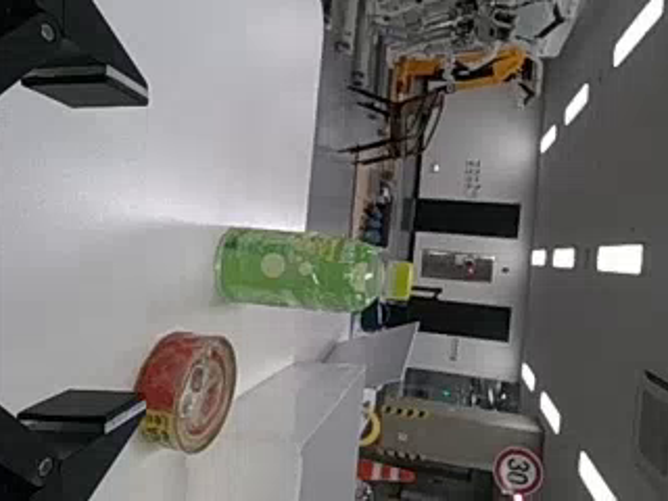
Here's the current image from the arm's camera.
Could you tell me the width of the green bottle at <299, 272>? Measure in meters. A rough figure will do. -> 0.06 meters.
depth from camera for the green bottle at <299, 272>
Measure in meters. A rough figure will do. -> 0.34 meters.
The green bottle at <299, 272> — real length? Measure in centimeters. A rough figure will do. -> 13 centimeters.
